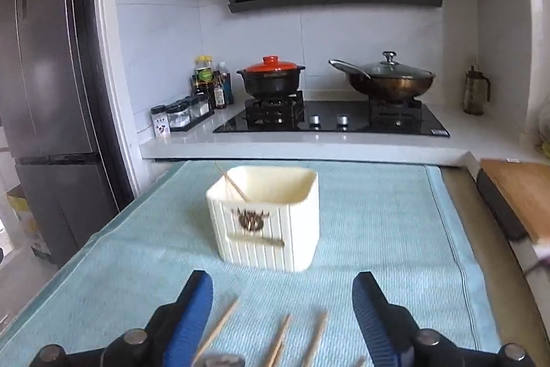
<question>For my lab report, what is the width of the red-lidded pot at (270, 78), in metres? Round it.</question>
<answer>approx. 0.21 m</answer>
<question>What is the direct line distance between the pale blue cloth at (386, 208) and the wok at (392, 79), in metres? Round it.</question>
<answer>approx. 0.46 m</answer>
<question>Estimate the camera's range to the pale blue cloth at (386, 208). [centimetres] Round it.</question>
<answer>approx. 63 cm</answer>
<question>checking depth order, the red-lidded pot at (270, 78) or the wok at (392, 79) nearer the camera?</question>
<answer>the wok</answer>
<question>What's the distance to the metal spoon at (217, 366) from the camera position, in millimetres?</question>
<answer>approx. 337 mm</answer>
